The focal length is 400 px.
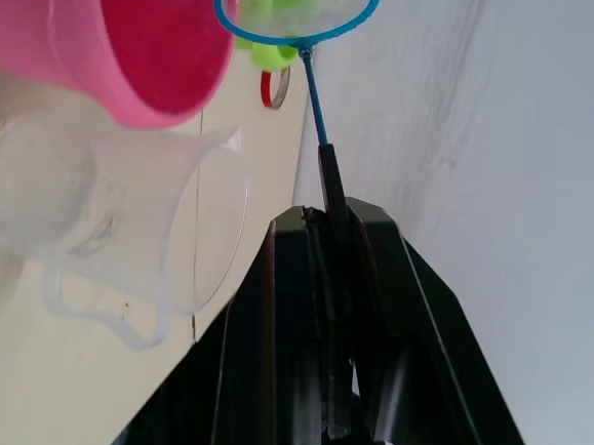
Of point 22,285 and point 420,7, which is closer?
point 22,285

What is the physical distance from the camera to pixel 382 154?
0.68 m

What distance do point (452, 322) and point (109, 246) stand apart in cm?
17.9

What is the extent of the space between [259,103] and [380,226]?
1.362 feet

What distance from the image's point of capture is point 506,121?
2.013 ft

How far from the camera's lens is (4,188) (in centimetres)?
18.3

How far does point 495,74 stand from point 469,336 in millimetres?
651

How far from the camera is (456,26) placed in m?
0.59

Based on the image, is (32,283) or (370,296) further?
(32,283)

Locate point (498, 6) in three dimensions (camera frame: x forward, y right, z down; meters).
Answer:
(0.574, 0.292, -0.313)

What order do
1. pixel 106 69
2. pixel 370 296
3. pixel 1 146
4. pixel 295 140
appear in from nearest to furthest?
pixel 370 296 → pixel 106 69 → pixel 1 146 → pixel 295 140

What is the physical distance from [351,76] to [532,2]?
27.3cm

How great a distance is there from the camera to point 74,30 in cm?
11.7

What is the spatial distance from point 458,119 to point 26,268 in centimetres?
61.2

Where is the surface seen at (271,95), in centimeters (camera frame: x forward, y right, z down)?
(48.0, -3.1, -15.2)

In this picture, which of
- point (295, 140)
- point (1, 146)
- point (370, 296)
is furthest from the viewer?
point (295, 140)

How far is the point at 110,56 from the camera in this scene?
0.12m

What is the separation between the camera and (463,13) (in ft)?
1.93

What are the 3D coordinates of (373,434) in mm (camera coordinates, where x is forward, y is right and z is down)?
(69, 13, 36)

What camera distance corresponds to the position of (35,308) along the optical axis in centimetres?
21.3

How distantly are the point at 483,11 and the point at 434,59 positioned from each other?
9.1cm

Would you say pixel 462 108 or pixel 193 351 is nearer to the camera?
pixel 193 351

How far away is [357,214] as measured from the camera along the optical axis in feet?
0.25
